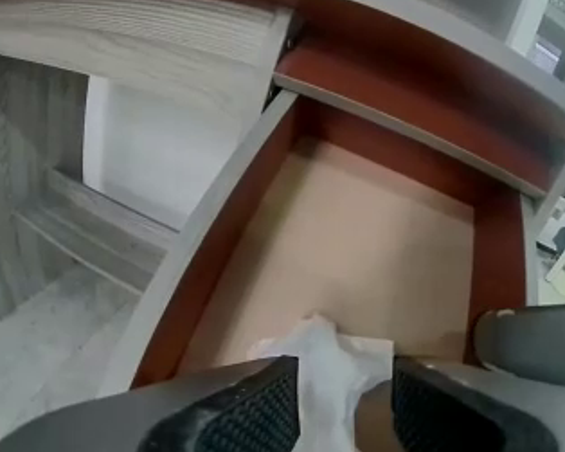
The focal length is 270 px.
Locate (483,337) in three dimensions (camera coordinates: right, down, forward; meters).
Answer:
(0.076, 0.045, 0.082)

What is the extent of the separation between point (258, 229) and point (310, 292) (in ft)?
0.181

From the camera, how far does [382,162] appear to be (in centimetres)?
21.7

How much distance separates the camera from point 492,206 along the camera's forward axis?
7.00 inches

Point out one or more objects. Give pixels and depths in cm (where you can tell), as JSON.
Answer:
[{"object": "grey desk", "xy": [114, 4]}, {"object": "white crumpled tissue", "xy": [330, 445]}, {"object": "pulled-out desk drawer", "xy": [364, 231], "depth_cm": 19.0}]

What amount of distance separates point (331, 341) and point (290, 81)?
158mm

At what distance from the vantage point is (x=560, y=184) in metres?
0.125

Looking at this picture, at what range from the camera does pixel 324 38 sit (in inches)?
6.14

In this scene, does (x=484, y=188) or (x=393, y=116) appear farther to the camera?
(x=484, y=188)

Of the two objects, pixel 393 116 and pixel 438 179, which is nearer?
pixel 393 116

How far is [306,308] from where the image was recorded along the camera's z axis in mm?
165

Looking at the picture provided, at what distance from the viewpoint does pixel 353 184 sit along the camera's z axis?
0.683 feet

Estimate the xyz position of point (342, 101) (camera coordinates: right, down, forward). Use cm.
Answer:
(3.5, -7.7, 15.4)

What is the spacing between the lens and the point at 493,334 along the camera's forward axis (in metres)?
0.077

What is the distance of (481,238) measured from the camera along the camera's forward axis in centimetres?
18.0

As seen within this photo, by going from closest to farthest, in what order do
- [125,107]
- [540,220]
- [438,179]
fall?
1. [540,220]
2. [438,179]
3. [125,107]

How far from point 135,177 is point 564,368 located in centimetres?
74.7

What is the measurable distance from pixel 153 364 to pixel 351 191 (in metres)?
0.170
